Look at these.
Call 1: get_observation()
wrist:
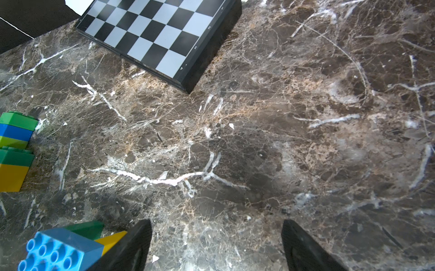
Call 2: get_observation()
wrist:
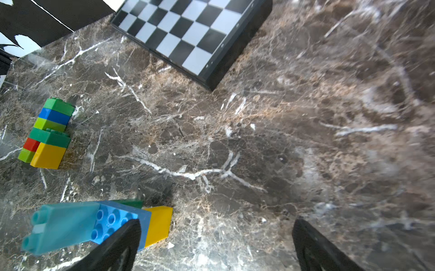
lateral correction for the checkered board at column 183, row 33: left
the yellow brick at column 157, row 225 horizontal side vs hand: left
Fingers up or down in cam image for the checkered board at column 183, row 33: up
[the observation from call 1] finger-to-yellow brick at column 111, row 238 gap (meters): 0.149
